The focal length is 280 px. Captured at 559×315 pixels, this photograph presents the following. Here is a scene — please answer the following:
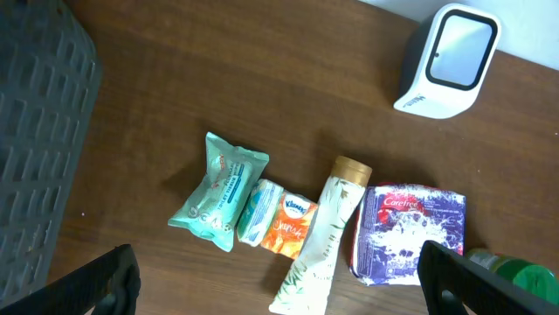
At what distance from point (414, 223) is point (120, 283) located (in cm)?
32.7

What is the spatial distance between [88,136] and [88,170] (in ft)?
0.14

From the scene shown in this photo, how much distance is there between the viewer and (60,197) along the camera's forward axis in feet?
1.05

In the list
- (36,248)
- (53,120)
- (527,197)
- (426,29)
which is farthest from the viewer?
(527,197)

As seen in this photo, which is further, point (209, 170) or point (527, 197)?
point (527, 197)

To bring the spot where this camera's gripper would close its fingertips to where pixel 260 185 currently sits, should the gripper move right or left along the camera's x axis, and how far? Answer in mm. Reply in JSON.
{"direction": "left", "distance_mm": 23}

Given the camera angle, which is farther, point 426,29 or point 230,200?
point 426,29

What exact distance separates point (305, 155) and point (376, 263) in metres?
0.16

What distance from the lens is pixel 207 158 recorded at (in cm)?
33.9

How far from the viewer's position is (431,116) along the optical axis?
16.21 inches

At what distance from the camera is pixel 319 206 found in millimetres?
352

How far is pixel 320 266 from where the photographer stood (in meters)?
0.34

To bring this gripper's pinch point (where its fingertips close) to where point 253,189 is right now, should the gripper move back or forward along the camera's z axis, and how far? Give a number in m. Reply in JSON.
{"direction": "forward", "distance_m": 0.245}

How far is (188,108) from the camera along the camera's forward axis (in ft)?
1.21

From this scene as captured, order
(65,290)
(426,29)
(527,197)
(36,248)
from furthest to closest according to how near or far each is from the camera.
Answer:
(527,197) > (426,29) > (36,248) > (65,290)

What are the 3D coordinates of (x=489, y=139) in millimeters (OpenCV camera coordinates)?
(319, -28, 430)

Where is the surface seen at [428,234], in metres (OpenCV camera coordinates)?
(0.176, 0.092, 0.337)

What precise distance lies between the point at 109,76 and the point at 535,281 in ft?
1.88

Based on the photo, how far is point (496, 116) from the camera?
43.4cm

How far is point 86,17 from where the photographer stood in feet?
1.17

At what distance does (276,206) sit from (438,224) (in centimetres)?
20.0

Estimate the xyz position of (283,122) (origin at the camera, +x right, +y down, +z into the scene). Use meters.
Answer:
(0.004, -0.047, 0.385)

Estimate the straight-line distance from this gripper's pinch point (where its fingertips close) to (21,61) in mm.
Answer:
244

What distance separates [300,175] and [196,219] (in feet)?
0.48

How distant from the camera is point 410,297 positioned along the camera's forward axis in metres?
0.40

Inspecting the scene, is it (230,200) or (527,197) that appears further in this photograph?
(527,197)

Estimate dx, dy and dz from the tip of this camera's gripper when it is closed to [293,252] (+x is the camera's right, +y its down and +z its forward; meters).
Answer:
(0.017, 0.082, 0.254)
